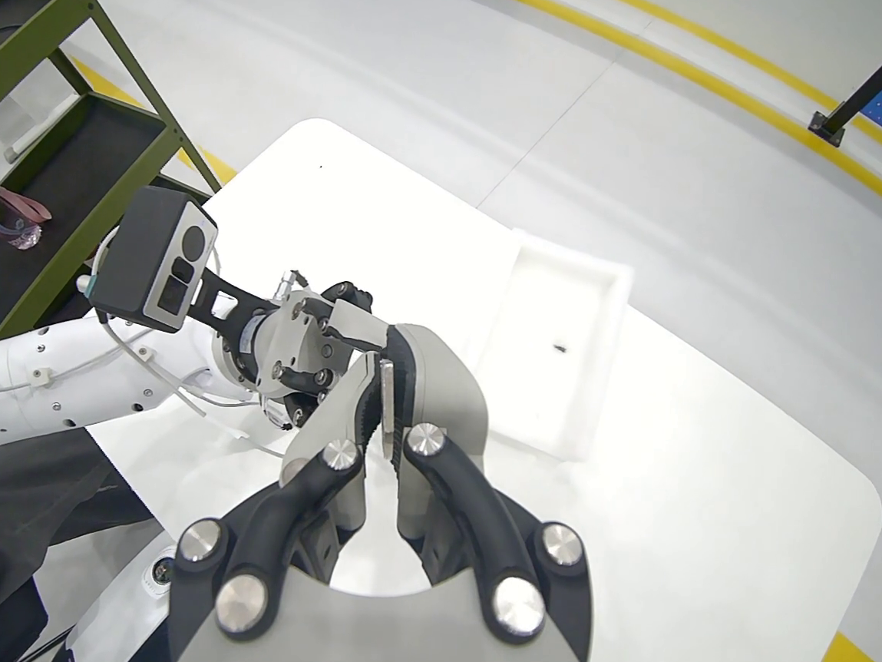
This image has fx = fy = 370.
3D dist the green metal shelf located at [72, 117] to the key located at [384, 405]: 51.5 inches
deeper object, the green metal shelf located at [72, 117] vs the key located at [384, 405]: the green metal shelf
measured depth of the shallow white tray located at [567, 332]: 18.0 inches
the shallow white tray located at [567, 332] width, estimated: 6.5 inches
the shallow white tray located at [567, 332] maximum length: 9.8 inches
